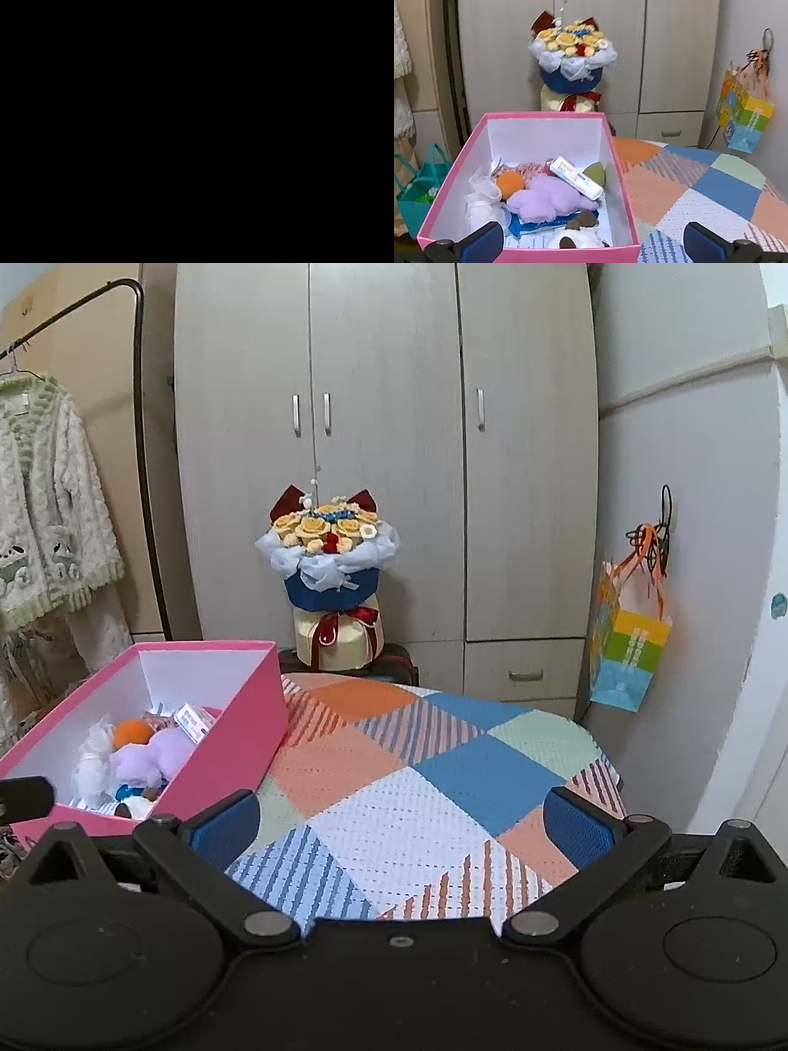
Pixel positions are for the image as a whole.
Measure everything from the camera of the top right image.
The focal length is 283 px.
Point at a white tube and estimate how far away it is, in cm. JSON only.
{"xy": [576, 177], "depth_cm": 38.4}
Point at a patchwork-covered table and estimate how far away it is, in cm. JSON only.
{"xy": [719, 198], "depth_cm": 45.4}
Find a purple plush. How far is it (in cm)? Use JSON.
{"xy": [550, 201], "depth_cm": 35.3}
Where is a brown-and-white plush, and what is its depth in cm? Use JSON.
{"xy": [578, 234], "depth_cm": 29.0}
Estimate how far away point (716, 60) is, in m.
1.137
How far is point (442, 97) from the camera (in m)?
1.114
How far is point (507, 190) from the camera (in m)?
0.362
